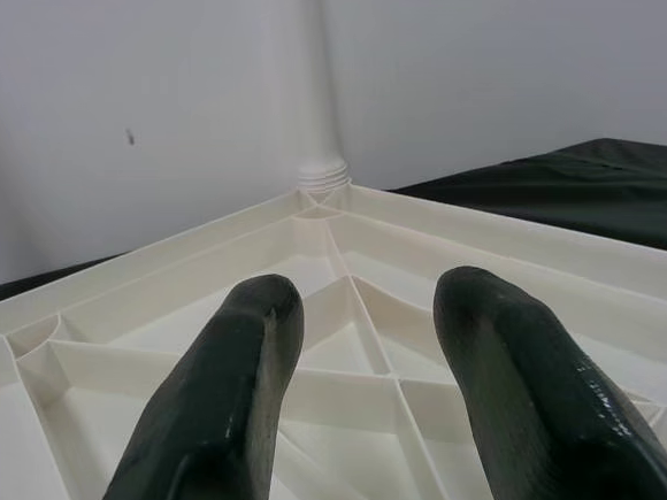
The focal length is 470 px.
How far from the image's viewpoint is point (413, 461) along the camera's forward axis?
0.612ft

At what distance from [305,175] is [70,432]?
1.111ft

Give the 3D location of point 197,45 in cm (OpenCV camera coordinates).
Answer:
(-12.5, -18.7, 43.0)

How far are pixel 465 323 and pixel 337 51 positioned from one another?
1.479ft

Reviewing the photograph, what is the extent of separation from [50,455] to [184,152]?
0.308 meters

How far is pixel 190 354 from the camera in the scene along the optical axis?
67 millimetres

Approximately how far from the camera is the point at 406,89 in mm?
526

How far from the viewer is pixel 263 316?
0.250 feet

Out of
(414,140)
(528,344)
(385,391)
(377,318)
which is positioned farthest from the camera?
(414,140)

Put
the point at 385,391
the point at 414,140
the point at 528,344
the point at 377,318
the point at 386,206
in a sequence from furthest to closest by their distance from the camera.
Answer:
the point at 414,140 > the point at 386,206 > the point at 377,318 > the point at 385,391 > the point at 528,344

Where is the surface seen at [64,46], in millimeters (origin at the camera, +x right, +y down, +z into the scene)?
(-224, -170, 392)

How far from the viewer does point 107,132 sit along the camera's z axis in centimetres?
42.4

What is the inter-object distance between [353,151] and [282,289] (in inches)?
17.50

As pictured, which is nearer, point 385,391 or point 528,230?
point 385,391

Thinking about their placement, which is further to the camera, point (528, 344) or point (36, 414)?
point (36, 414)

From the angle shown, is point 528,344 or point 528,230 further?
point 528,230

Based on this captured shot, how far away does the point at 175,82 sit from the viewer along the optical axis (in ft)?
1.424

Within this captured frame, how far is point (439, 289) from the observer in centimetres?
9.9

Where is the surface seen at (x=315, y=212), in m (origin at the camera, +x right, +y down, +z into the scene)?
(-0.017, -0.035, 0.433)

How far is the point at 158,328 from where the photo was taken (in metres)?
0.320

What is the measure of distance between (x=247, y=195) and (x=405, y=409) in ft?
1.110

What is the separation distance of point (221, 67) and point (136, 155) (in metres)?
0.115

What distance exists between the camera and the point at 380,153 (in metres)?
0.537
